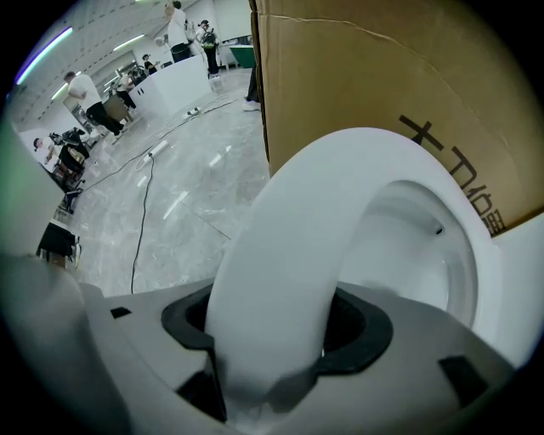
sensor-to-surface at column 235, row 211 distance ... 0.55 metres
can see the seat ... yes
